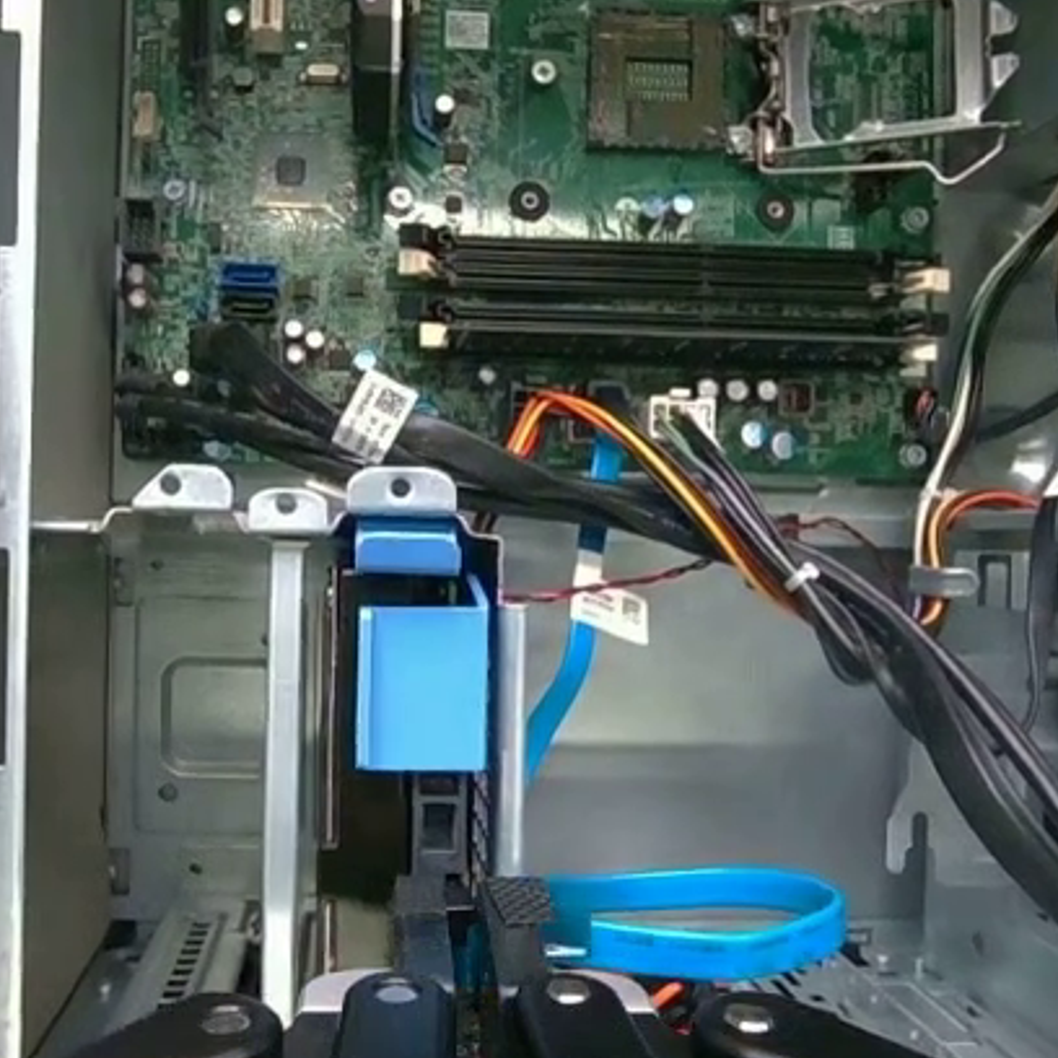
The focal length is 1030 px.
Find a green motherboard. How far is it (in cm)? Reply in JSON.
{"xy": [574, 86], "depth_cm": 30.7}
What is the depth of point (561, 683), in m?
0.253
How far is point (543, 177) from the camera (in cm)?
30.7
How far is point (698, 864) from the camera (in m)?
0.324
